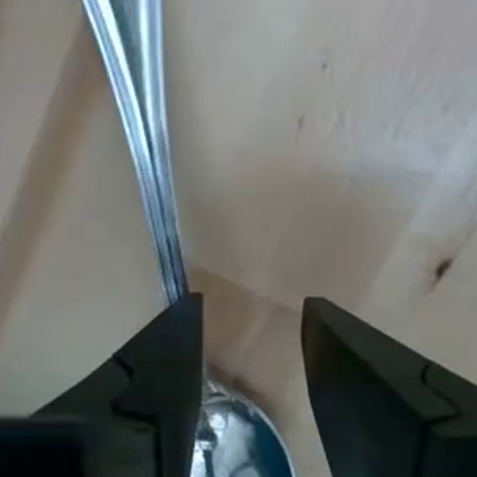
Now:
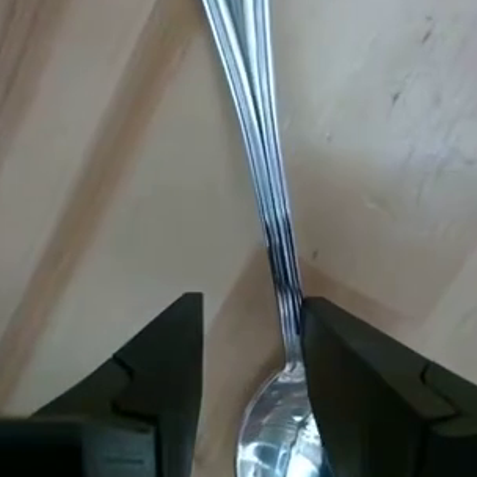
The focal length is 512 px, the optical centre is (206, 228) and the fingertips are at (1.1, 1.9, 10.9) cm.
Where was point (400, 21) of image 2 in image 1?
[300, 53]
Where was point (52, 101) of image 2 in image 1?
out of view
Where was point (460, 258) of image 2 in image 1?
[374, 266]
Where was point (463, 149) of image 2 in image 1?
[369, 166]
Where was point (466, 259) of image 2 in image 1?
[380, 268]
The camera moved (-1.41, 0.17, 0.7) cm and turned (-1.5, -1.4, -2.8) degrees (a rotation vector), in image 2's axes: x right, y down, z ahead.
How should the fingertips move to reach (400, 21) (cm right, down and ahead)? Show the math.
In image 1: (300, 53)
Lens distortion: small
With the camera's turn undone = (300, 53) rotated by (1.5, 1.4, 2.8) degrees = (323, 42)
Shift in x = 323 - 400 = -77 px
Pixels from centre = 323 - 206 = 117 px
Depth = (focal length × move right - pixels from centre × move ahead) / shift = (512 × (-1.41) - 117 × 0.7) / (-77) = (-721.92 - 81.9) / (-77) = -803.82 / (-77) = 10.4 cm
Right of the camera = (x - centre x) × depth / focal length = (400 - 206) × 10.4 / 512 = 3.9 cm
Down from the camera = (y - centre y) × depth / focal length = (21 - 228) × 10.4 / 512 = -4.2 cm
Offset = (right, down, depth) - fingertips = (3.9, -4.2, 10.4) - (1.1, 1.9, 10.9) = (2.8, -6.1, -0.5) cm
Would the fingertips close on that exact spot? no
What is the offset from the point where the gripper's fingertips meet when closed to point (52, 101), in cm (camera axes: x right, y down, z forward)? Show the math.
In image 1: out of view, so can't triangulate
Estimated depth ≈ 11.1 cm
Right of the camera = (x - centre x) × depth / focal length = (52 - 206) × 11.1 / 512 = -3.3 cm
Down from the camera = (y - centre y) × depth / focal length = (101 - 228) × 11.1 / 512 = -2.8 cm
Offset = (right, down, depth) - fingertips = (-3.3, -2.8, 11.1) - (1.1, 1.9, 10.9) = (-4.4, -4.7, 0.2) cm
Would the fingertips close on that exact spot? no
